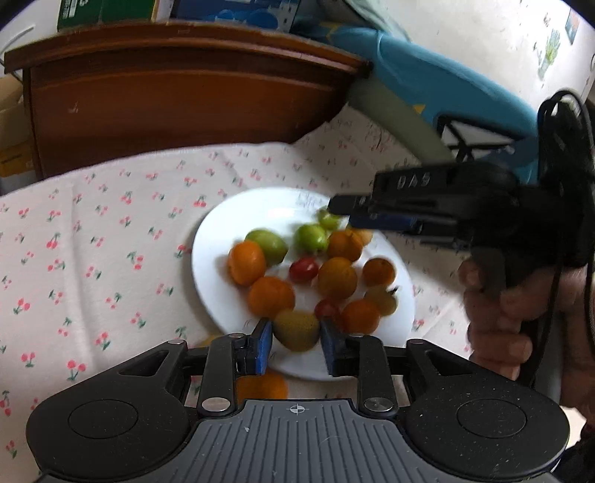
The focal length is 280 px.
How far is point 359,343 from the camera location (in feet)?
0.350

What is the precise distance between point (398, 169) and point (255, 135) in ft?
0.933

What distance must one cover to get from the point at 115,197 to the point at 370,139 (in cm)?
32.1

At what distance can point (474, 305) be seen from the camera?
0.454 ft

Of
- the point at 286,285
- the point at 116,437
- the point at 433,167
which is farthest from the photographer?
the point at 286,285

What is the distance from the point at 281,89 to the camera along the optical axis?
329 mm

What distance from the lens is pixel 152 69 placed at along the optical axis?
22.9 centimetres

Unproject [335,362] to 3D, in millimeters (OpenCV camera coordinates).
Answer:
(15, 43, 105)

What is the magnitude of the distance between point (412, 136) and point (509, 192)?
0.808ft

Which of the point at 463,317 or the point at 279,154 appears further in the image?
the point at 279,154

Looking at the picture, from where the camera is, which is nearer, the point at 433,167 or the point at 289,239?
the point at 433,167

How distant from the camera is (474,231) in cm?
14.4

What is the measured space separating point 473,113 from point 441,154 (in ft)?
0.218

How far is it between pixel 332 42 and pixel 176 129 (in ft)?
1.039

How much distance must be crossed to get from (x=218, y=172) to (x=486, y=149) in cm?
30.5

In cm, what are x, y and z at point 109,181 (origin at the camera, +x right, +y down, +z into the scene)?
(-19.9, -7.9, 23.6)

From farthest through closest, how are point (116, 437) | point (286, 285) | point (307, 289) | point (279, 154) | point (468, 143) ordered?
point (279, 154) → point (468, 143) → point (307, 289) → point (286, 285) → point (116, 437)

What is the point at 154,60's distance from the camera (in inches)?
8.68

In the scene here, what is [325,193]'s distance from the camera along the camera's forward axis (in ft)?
1.144

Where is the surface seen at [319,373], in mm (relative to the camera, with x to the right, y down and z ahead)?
(14, 78, 172)

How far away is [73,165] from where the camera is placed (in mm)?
258

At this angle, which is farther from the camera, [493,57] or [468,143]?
[493,57]

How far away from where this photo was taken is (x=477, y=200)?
11.4 cm
